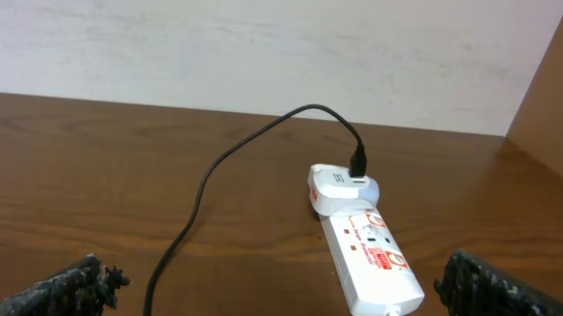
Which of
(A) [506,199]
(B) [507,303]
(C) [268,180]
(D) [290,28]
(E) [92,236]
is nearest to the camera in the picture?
(B) [507,303]

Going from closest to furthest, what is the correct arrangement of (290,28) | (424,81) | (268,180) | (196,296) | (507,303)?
(507,303) < (196,296) < (268,180) < (290,28) < (424,81)

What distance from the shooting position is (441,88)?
0.641 meters

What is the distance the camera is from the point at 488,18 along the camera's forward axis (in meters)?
0.585

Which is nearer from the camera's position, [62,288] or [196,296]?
[62,288]

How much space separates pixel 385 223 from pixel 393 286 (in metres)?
0.090

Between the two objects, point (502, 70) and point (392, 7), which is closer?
point (392, 7)

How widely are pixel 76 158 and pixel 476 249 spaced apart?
49.6cm

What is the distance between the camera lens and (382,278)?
288mm

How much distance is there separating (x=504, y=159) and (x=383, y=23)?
0.328 metres

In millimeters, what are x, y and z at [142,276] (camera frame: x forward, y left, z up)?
(282, 120, -102)

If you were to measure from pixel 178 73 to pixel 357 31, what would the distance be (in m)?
0.309

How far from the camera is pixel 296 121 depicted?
62.3 cm

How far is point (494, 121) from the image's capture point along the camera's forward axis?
0.691m

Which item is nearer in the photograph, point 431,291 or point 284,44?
point 431,291

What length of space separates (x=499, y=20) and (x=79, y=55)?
70.5 centimetres

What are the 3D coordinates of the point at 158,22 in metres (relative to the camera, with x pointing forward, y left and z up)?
(0.527, 0.196, 0.215)

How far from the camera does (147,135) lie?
49.9 centimetres

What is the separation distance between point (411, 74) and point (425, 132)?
12.3cm

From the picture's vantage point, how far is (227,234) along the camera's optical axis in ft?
1.123

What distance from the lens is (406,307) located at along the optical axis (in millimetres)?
280

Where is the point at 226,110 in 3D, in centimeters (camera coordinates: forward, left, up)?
(61.6, 10.1, 8.7)

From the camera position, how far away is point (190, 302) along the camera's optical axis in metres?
0.268
